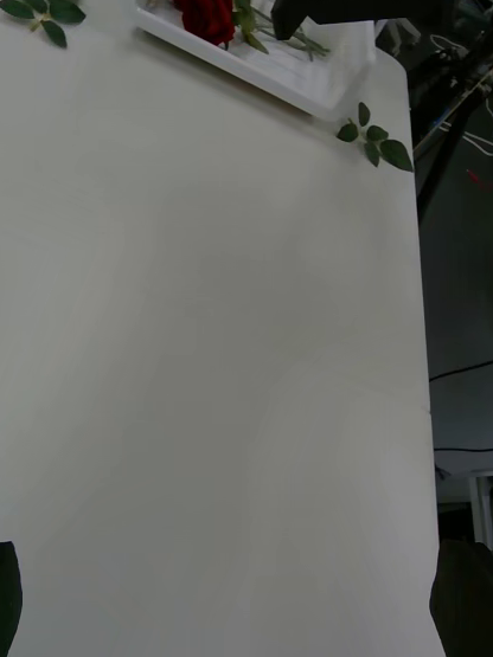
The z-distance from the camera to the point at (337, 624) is 369 millimetres.
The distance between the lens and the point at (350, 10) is 339 millimetres.
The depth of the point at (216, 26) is 686 millimetres.
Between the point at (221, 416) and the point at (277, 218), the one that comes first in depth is the point at (221, 416).
